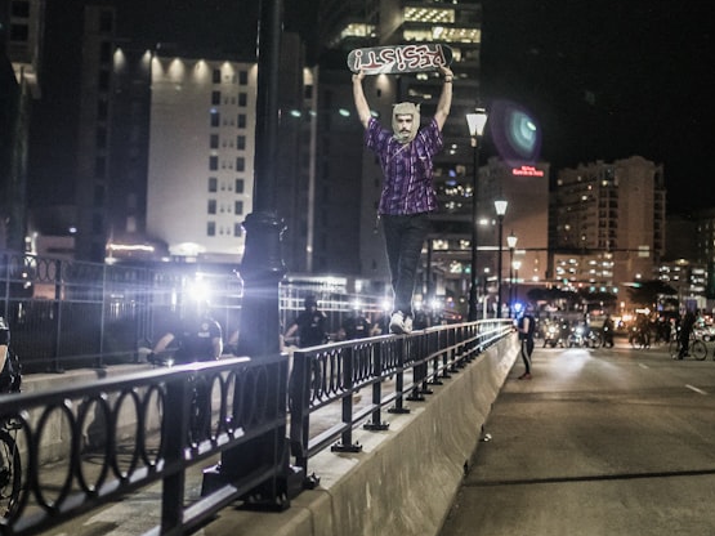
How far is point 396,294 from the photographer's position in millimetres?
11978

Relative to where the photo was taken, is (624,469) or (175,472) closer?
(175,472)

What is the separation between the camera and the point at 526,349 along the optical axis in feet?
103

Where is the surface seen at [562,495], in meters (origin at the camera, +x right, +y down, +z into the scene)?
(2.01, 2.23, 11.00)

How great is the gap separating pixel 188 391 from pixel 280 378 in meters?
1.81

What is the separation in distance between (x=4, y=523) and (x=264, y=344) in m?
3.48

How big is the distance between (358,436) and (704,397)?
15.7 m

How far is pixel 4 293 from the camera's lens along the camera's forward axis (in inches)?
527

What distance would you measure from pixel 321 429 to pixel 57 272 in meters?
4.76

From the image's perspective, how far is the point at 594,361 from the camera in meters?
40.8

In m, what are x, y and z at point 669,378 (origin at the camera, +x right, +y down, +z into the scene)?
(8.31, 2.93, 29.68)

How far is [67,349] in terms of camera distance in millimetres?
15919

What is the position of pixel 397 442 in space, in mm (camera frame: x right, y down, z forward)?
(306, 1333, 8565)

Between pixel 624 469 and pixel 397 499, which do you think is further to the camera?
pixel 624 469

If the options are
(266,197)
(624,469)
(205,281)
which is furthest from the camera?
(205,281)

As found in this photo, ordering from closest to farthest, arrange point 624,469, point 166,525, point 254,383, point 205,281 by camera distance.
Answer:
point 166,525
point 254,383
point 624,469
point 205,281

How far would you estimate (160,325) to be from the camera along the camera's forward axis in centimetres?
1900

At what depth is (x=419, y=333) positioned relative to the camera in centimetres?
1171

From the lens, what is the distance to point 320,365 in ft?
23.0

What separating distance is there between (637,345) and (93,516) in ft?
195

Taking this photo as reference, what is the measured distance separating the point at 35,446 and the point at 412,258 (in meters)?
8.67

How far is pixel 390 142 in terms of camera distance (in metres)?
10.6
